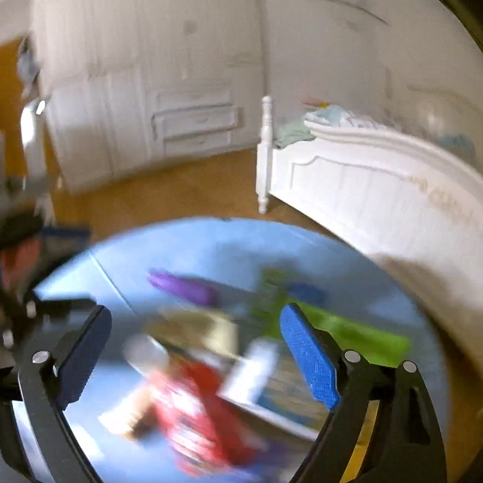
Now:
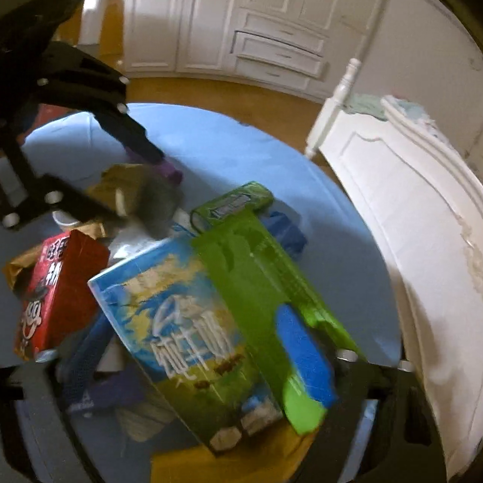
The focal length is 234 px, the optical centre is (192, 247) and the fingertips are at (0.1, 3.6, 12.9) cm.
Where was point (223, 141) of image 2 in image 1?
[223, 244]
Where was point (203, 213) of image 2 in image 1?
[257, 314]
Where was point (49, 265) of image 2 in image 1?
[178, 400]
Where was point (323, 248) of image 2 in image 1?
[334, 288]
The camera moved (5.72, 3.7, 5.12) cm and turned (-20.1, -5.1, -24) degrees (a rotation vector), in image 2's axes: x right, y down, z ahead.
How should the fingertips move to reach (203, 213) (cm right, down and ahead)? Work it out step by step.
Same point in image 1: (257, 314)
Lens distortion: small
Corrected for the turn = (257, 314) rotated by (20.1, 5.1, 24) degrees = (260, 257)
Shift in x = 260 - 203 = 57 px
Pixels from centre = 260 - 192 = 68 px
Depth = (focal length * move right - pixels from centre * move ahead) / shift = (234 * 5.72 - 68 * 5.12) / 57 = (1338.48 - 348.16) / 57 = 990.32 / 57 = 17.4 cm
Right of the camera = (x - centre x) * depth / focal length = (203 - 192) * 17.4 / 234 = 0.8 cm
Down from the camera = (y - centre y) * depth / focal length = (213 - 247) * 17.4 / 234 = -2.5 cm
Offset = (right, down, depth) - fingertips = (0.8, -2.5, 17.4) - (0.1, 3.6, 12.9) = (0.7, -6.1, 4.5) cm
Between the fingers? no
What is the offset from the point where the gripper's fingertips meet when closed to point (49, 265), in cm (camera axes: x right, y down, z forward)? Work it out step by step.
Same point in image 1: (178, 400)
Lens distortion: large, but it has little effect on this depth
Corrected for the turn = (178, 400) rotated by (20.1, 5.1, 24) degrees = (162, 291)
Shift in x = 162 - 49 = 113 px
Pixels from centre = 162 - 192 = -30 px
Depth = (focal length * move right - pixels from centre * move ahead) / shift = (234 * 5.72 - (-30) * 5.12) / 113 = (1338.48 - (-153.6)) / 113 = 1492.08 / 113 = 13.2 cm
Right of the camera ≈ -9.4 cm
Down from the camera ≈ 1.1 cm
Offset = (right, down, depth) - fingertips = (-9.4, 1.1, 13.2) - (0.1, 3.6, 12.9) = (-9.5, -2.5, 0.3) cm
Between the fingers? no
